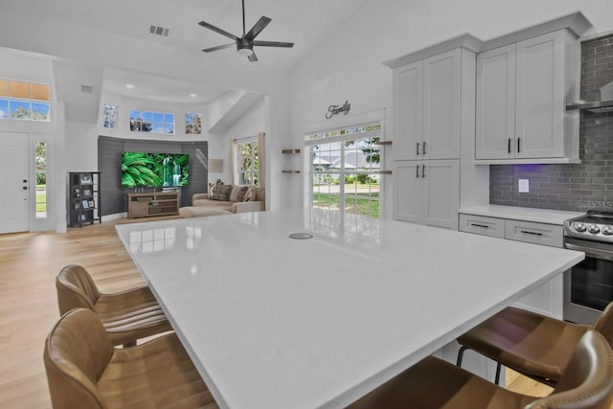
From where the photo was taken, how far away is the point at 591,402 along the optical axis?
0.55m

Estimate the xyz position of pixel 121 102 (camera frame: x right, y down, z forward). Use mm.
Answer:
(-4796, -2627, 9086)

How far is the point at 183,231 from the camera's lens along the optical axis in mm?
2014

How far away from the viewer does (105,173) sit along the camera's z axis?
29.3 ft

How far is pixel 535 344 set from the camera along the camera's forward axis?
1.29m

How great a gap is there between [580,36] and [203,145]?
911cm

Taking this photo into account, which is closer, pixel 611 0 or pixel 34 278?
pixel 611 0

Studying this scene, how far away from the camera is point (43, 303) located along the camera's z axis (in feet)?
10.9

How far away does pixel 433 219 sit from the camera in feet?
11.6

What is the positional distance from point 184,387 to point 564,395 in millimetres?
893

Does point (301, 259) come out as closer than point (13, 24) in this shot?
Yes

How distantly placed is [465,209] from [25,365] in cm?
359

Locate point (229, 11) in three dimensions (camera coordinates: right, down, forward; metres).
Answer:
(-1.05, -2.64, 4.79)

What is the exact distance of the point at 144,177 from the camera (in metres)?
9.62

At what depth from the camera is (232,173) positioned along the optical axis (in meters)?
9.71

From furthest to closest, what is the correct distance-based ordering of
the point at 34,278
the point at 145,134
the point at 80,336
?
the point at 145,134, the point at 34,278, the point at 80,336

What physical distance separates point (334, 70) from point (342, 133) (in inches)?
40.7

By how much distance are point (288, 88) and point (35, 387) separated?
5.97m

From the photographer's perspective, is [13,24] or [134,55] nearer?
[13,24]

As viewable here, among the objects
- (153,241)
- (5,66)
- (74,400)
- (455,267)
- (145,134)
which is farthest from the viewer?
(145,134)

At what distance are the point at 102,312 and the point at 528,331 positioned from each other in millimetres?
1786

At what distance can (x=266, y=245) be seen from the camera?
162 centimetres

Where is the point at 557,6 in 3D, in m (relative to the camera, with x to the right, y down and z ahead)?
(2.26, -1.78, 3.15)
